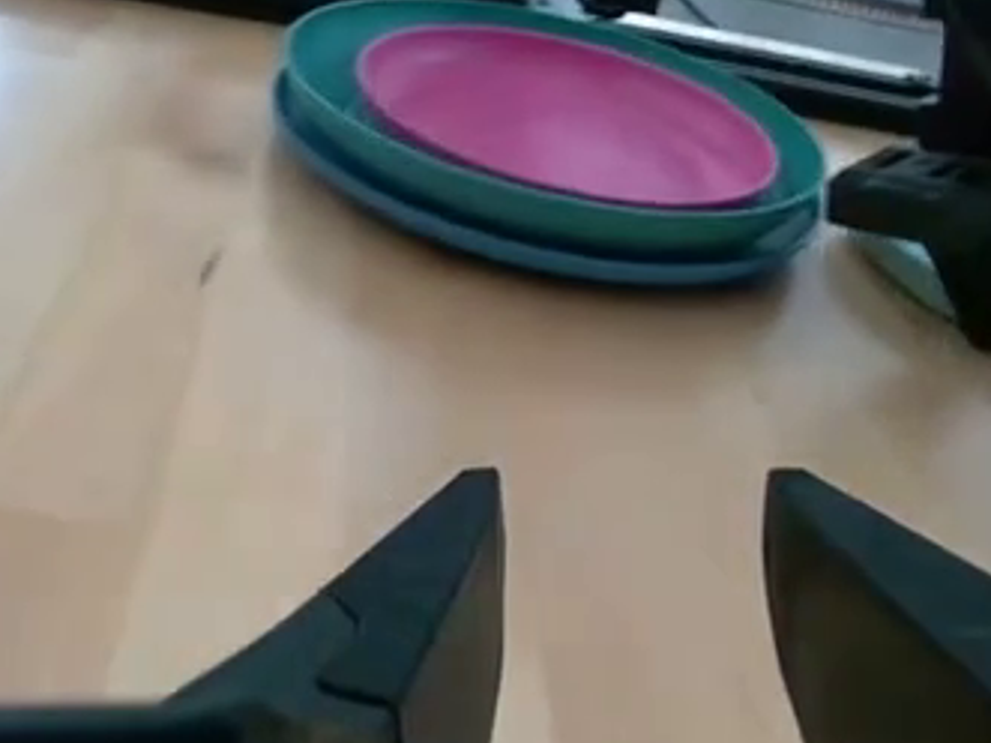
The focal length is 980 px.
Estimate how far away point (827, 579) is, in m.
0.09
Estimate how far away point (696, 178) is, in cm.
43.1
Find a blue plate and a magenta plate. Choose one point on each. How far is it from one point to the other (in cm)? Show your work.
Blue plate: at (519, 253), depth ≈ 36.1 cm
Magenta plate: at (531, 103), depth ≈ 46.9 cm
Offset across the image ≈ 8.5 cm
Depth offset = 46.9 - 36.1 = 10.8 cm
Distance = sqrt(offset across the image^2 + depth offset^2) = sqrt(8.5^2 + 10.8^2) = 13.7 cm
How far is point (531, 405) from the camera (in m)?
0.31
